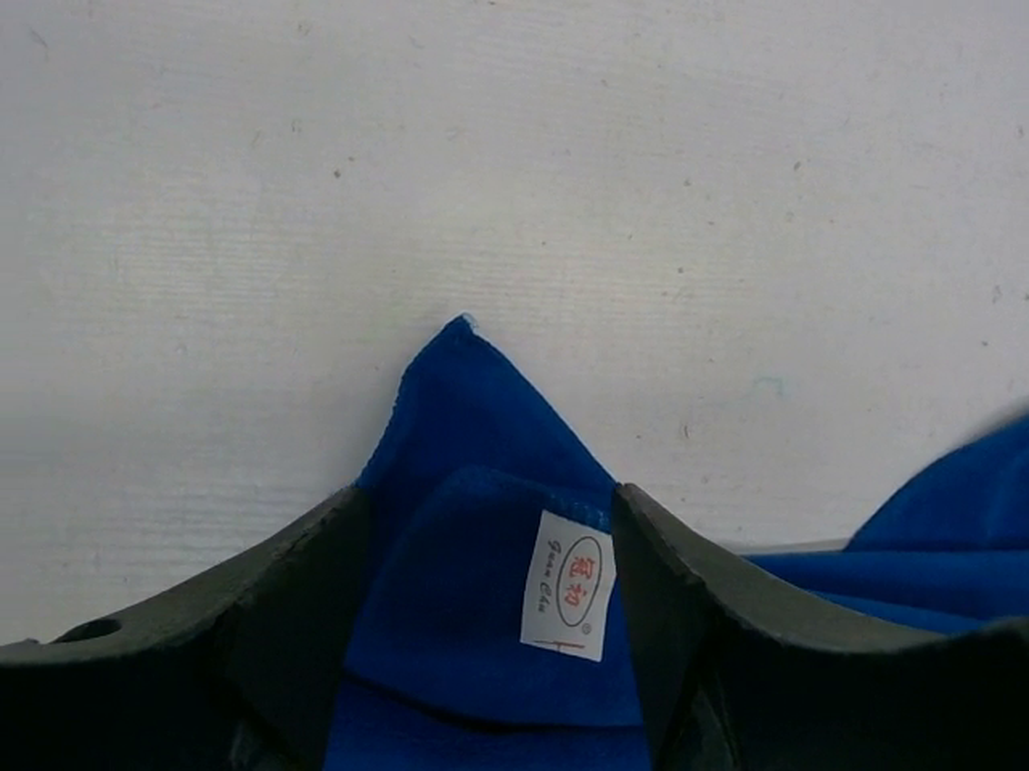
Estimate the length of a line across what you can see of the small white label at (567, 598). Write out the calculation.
Real size: about 3.4 cm
Edges: (558, 651), (580, 524)
Apparent size = sqrt((580 - 558)^2 + (651 - 524)^2) = 129 px
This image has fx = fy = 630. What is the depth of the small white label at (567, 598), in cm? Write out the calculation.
Depth = focal length * real size / apparent size = 630 * 3.4 / 129 = 16.6 cm
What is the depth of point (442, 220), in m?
0.204
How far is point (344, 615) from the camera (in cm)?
12.6
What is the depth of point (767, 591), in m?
0.084
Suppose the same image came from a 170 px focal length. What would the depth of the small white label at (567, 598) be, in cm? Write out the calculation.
Depth = focal length * real size / apparent size = 170 * 3.4 / 129 = 4.5 cm
